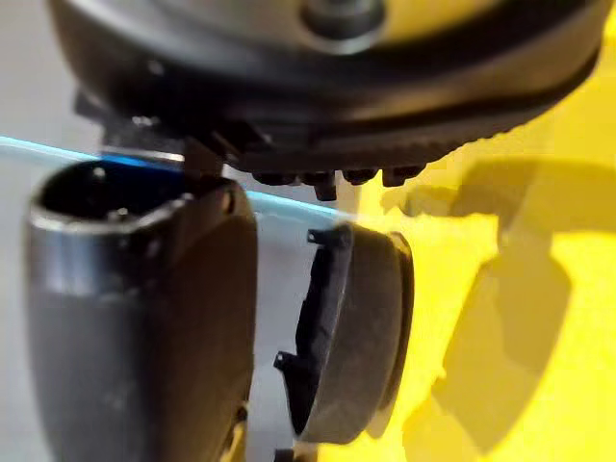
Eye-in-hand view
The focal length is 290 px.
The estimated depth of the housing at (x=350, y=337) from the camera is 15.7 cm.
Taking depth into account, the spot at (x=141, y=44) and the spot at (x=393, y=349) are 16.2 cm apart.
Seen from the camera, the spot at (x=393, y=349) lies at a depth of 15.9 cm.
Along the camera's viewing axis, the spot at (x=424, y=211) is 18.2 cm out.
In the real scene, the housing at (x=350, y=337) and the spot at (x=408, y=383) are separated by 4.0 cm, point to point.
